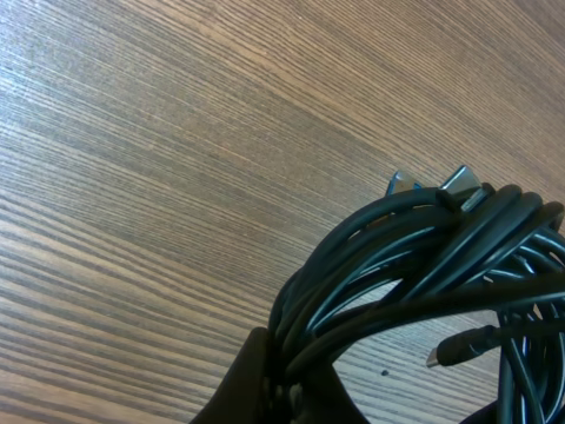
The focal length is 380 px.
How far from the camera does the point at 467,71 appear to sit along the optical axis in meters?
0.284

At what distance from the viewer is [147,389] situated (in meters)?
0.237

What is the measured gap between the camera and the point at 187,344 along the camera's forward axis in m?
0.242

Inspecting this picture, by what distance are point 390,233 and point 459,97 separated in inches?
9.46

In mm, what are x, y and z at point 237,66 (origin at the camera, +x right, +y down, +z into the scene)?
(-27, -88, 232)

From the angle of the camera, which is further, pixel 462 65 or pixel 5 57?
pixel 462 65

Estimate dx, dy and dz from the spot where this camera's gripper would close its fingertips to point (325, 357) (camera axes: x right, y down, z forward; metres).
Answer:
(0.009, -0.004, -0.017)

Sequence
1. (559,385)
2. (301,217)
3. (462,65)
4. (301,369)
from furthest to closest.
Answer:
(462,65), (301,217), (559,385), (301,369)

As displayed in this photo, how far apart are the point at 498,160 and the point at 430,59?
0.100 m

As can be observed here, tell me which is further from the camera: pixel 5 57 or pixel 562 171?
pixel 562 171

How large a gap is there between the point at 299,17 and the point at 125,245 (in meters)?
0.176

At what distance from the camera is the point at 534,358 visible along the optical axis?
10.9 centimetres

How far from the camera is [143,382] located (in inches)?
9.29

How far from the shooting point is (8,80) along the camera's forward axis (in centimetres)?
19.7

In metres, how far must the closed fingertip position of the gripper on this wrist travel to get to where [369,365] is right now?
0.218

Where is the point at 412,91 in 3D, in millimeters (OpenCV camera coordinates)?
(93, -86, 271)

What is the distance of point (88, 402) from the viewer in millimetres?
228

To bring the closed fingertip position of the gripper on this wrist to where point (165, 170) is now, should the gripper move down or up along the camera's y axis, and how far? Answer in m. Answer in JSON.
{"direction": "up", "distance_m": 0.059}

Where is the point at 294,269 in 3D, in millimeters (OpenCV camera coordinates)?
(8, 39, 258)

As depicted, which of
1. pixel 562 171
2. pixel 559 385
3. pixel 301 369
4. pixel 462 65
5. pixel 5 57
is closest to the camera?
pixel 301 369

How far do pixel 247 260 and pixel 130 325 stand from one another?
0.081 meters

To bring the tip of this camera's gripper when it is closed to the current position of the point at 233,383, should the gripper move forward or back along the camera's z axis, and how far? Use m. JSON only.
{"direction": "back", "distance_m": 0.030}

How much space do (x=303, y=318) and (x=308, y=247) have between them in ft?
0.572

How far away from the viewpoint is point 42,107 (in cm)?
20.3

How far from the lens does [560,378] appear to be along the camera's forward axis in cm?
10.7

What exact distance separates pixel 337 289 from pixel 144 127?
17.5cm

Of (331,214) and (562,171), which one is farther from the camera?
(562,171)
